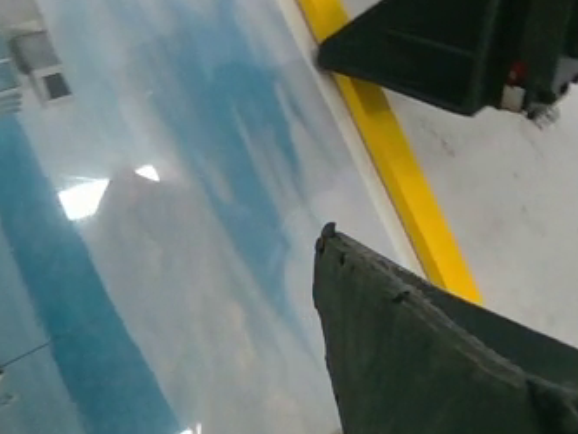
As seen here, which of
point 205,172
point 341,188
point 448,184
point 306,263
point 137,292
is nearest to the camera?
point 137,292

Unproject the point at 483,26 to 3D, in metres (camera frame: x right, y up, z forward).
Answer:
(0.071, 0.072, 0.301)

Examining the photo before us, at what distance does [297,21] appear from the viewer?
37.8cm

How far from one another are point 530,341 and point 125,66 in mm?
227

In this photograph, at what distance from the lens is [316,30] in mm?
380

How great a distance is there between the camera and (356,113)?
0.384m

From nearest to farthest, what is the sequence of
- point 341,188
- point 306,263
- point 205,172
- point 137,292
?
point 137,292 < point 205,172 < point 306,263 < point 341,188

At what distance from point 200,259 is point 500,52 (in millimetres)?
140

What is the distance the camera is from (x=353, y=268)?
13.1 centimetres

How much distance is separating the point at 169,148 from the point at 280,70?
8.6 centimetres

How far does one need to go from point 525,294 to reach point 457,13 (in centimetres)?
19.1

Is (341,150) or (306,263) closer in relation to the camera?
(306,263)

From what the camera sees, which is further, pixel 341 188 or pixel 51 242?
pixel 341 188

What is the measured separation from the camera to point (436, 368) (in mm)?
98

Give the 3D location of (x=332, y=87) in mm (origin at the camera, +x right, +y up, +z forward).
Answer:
(20, 64, 382)

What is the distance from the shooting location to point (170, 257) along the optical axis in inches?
11.27

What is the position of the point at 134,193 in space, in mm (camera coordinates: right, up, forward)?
(-59, 9, 282)

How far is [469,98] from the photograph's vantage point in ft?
1.054

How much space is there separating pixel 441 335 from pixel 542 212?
0.409m

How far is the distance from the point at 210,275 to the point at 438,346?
0.206 meters

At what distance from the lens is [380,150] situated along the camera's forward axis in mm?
383

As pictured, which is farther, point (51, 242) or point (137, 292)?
point (137, 292)

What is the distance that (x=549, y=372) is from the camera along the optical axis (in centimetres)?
8.8
